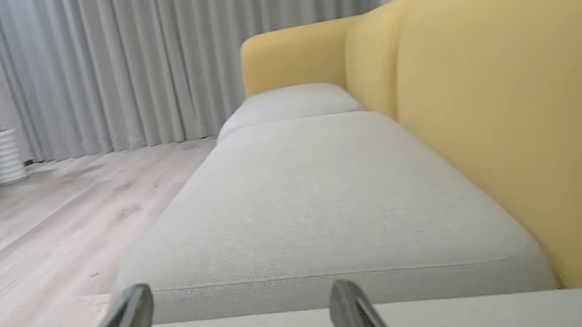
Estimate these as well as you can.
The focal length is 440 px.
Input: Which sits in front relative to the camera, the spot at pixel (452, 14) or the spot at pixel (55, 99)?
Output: the spot at pixel (452, 14)
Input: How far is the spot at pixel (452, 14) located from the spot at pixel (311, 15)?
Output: around 2.61 m
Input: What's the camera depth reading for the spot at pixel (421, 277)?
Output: around 0.50 m
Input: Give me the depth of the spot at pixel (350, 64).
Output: around 2.44 m
